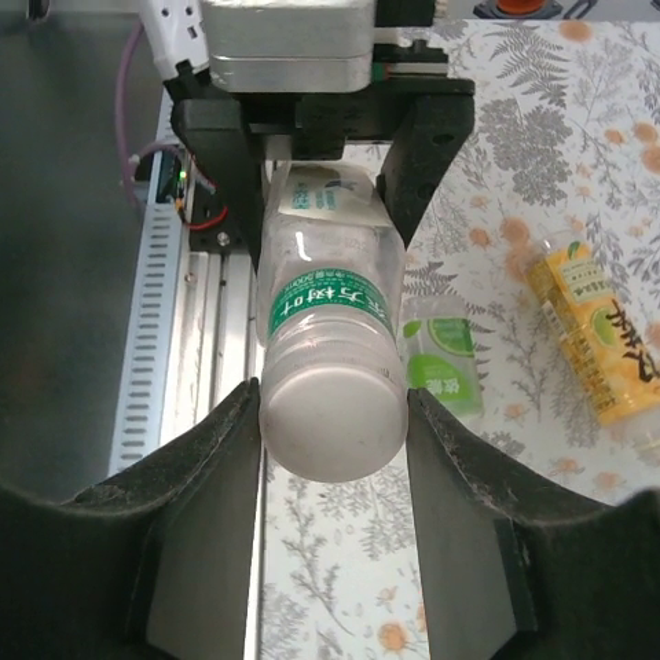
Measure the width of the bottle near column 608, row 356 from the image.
Close to 0.059 metres.

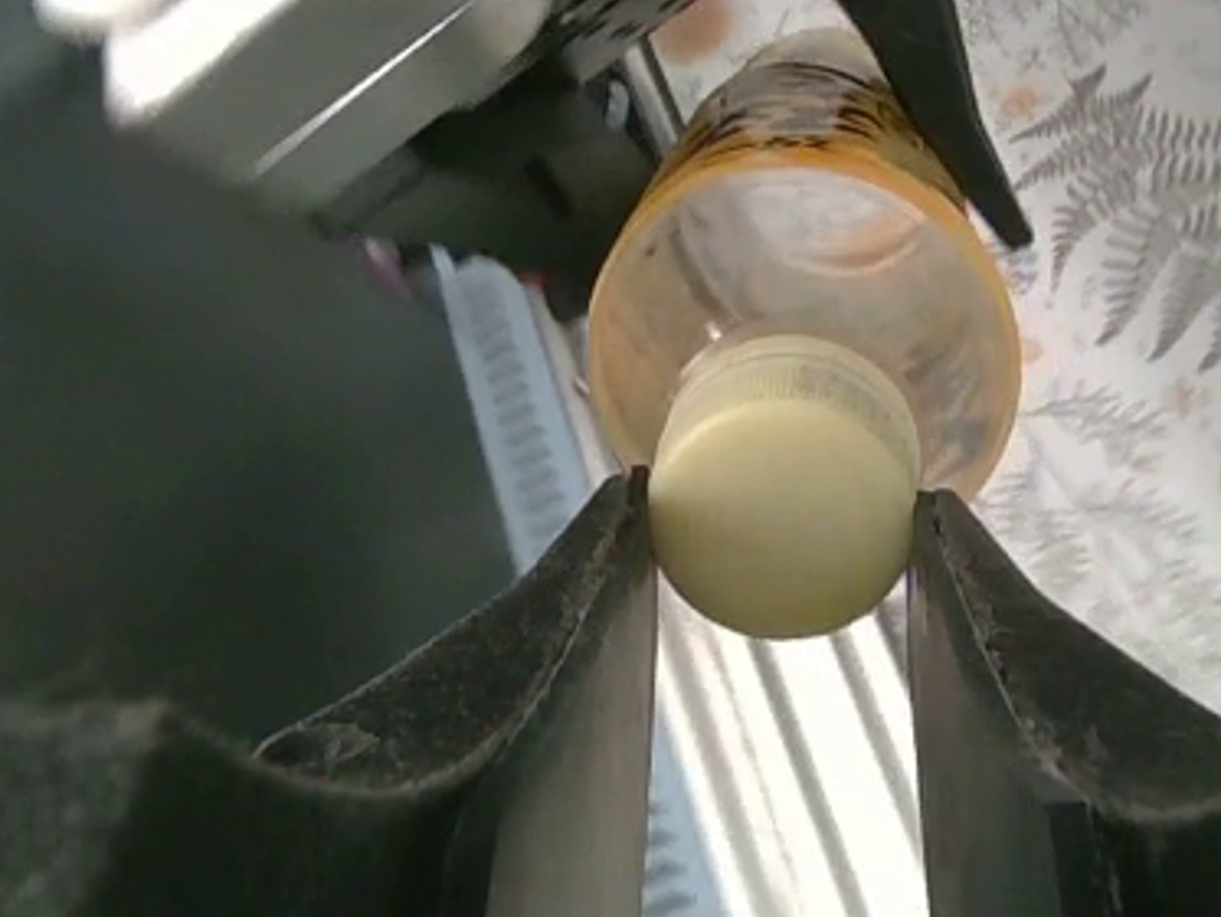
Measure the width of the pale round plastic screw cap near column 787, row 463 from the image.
Close to 0.028 metres.

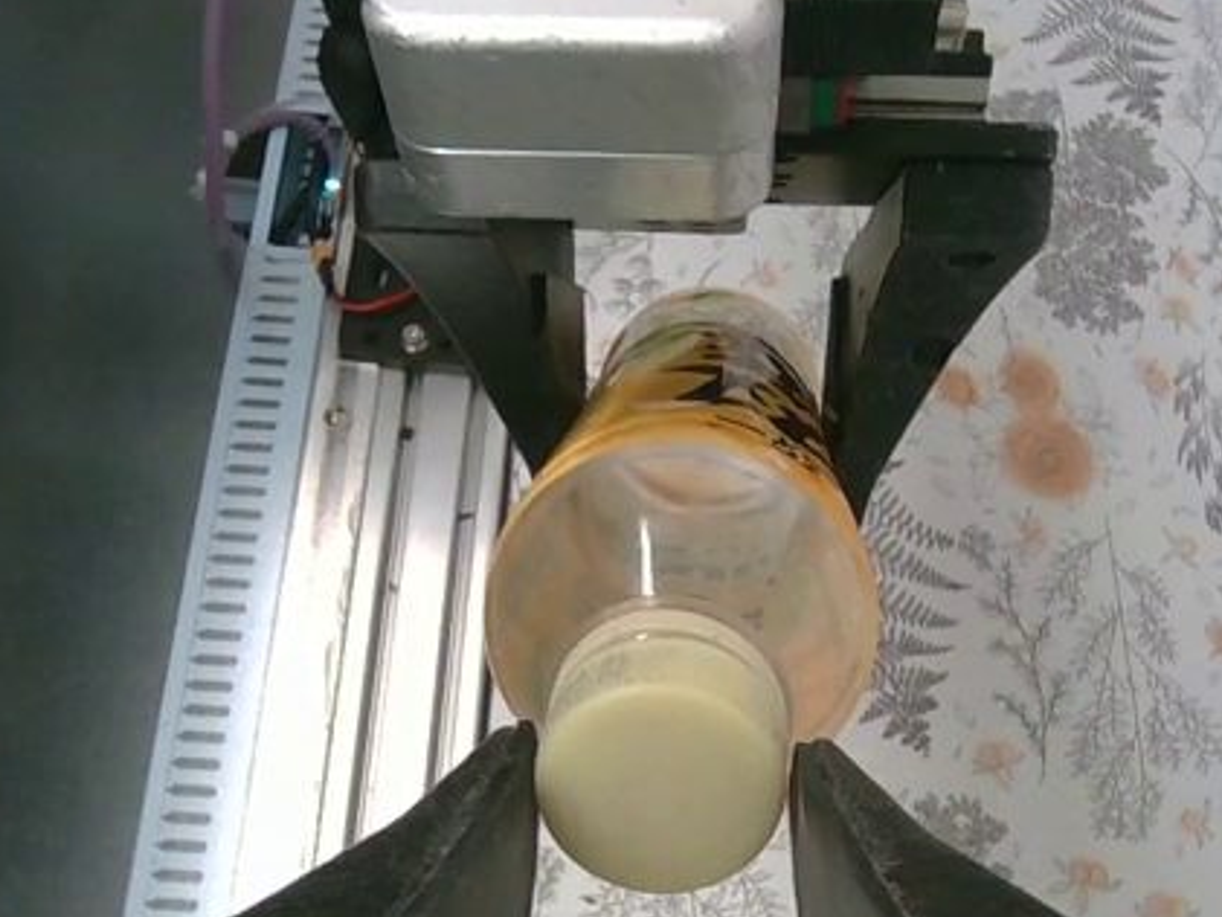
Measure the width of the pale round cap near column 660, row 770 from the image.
Close to 0.029 metres.

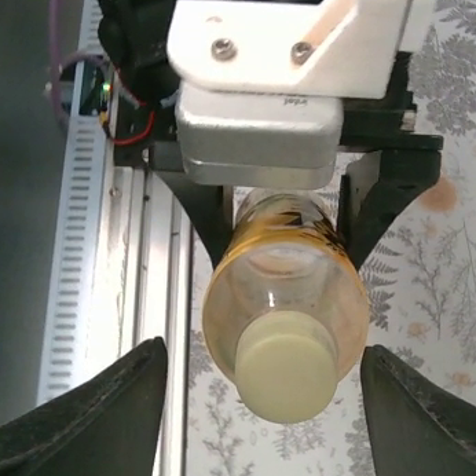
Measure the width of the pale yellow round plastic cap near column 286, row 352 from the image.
Close to 0.029 metres.

